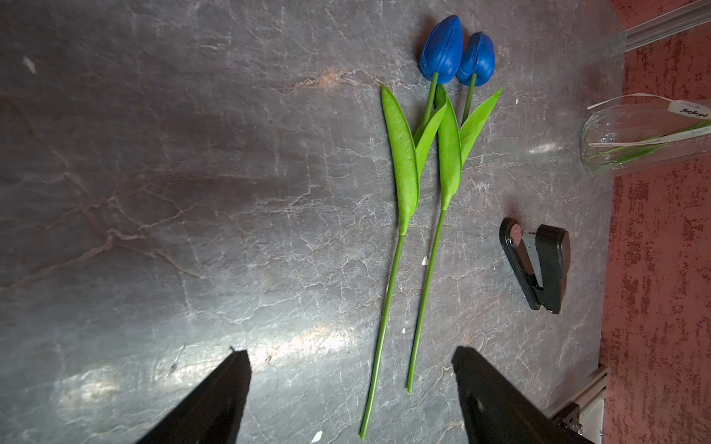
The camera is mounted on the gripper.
Query: Pick whichever of the stem at column 440, row 224 and the blue tulip at column 440, row 57 is closer to the fingertips.
Result: the stem
